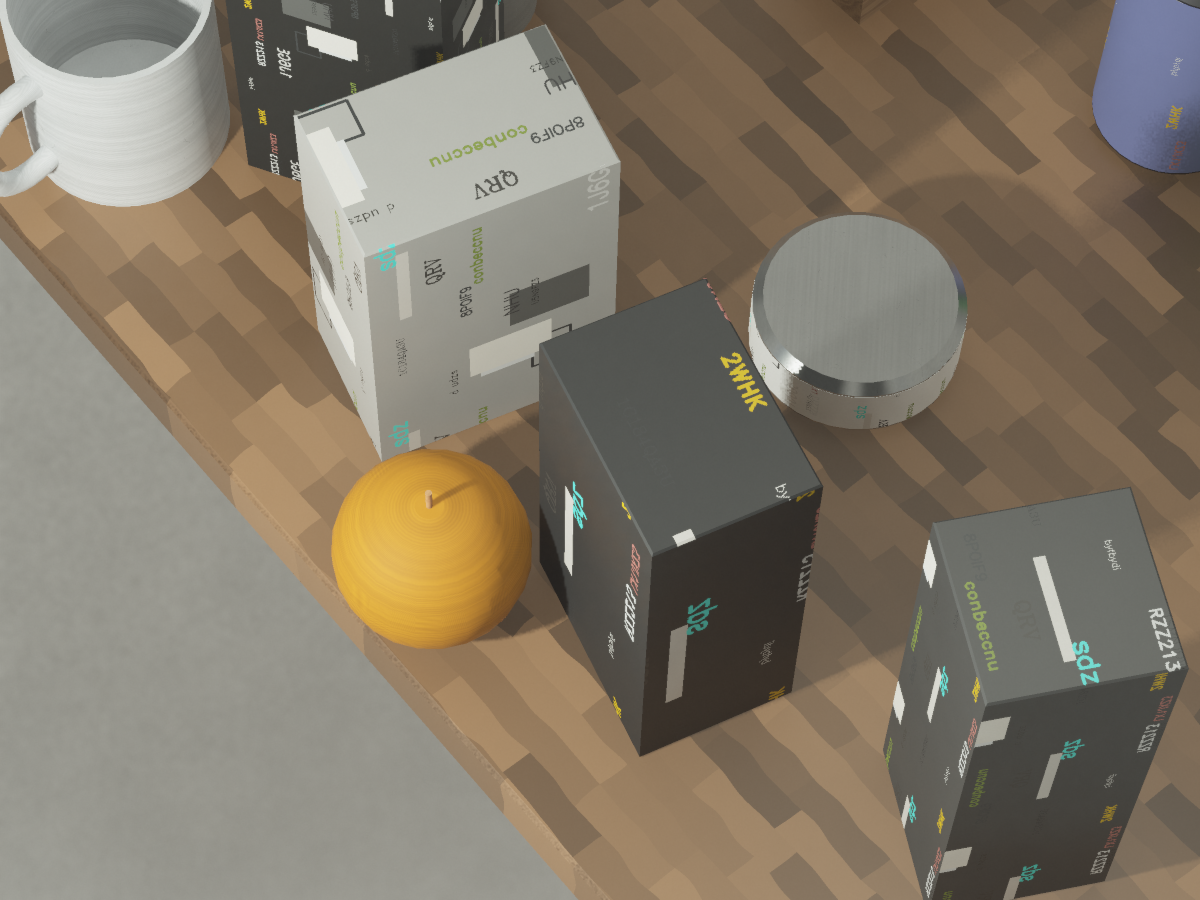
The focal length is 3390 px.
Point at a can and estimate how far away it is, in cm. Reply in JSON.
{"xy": [857, 320], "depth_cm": 132.8}
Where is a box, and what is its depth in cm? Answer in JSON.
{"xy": [457, 234], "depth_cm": 121.4}
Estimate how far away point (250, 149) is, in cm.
138.8
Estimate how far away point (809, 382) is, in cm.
131.9
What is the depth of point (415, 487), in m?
1.252
